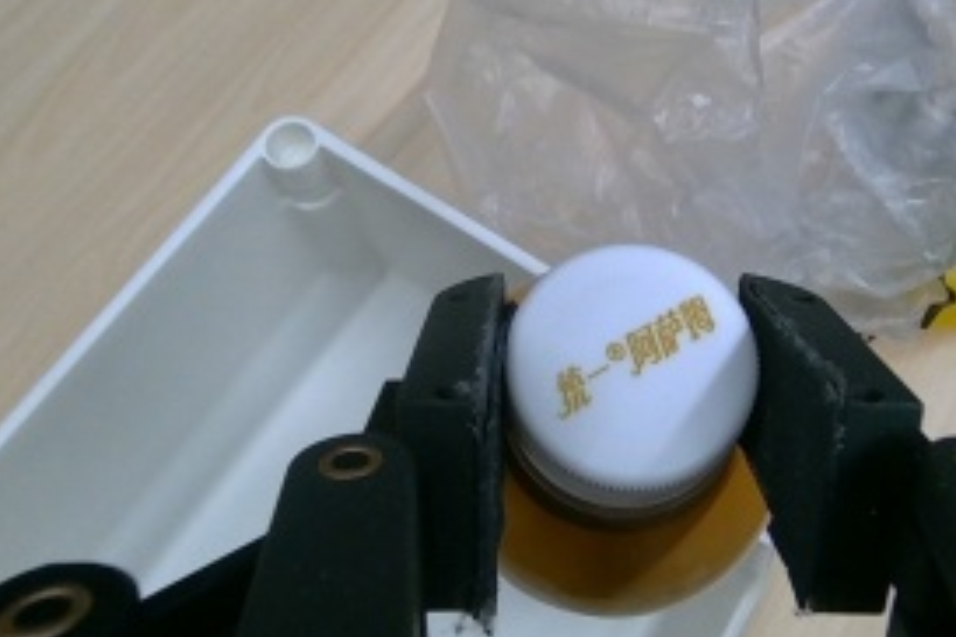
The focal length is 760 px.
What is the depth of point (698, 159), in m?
0.21
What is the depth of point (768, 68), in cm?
25.3
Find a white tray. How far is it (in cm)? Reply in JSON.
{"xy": [229, 365], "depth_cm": 28.4}
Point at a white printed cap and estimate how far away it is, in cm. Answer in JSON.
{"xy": [632, 355], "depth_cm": 9.2}
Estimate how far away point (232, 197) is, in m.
0.24
